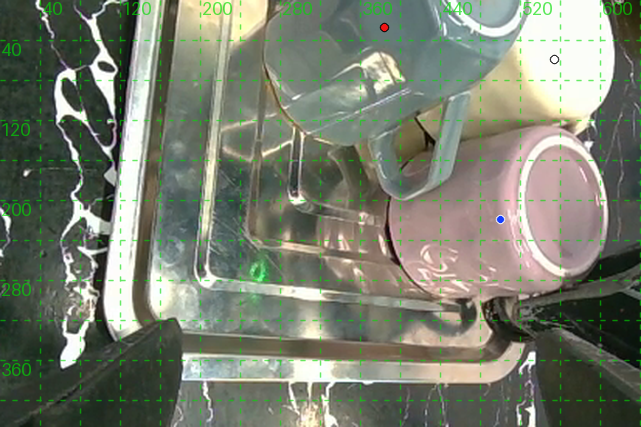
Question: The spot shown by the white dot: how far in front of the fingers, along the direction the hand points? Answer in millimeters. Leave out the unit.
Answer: 190

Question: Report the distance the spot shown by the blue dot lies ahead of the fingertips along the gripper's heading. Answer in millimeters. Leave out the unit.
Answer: 116

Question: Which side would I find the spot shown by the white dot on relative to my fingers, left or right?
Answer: right

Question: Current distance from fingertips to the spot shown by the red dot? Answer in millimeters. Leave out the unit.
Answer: 141

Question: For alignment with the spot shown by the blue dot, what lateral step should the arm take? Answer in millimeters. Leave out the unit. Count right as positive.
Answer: +62

